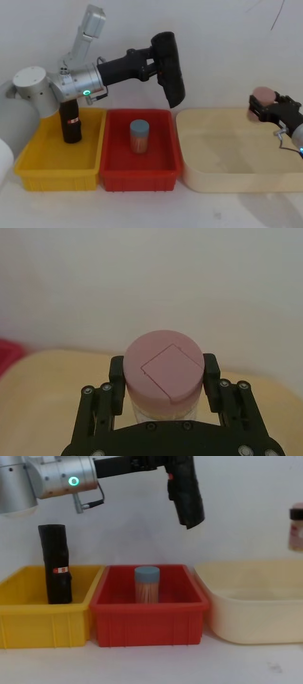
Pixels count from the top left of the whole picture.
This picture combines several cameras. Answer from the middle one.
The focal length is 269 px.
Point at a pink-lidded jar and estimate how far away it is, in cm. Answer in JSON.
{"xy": [162, 366], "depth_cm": 16.0}
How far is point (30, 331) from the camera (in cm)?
35.8
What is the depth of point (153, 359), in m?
0.163
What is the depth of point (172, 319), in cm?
30.2
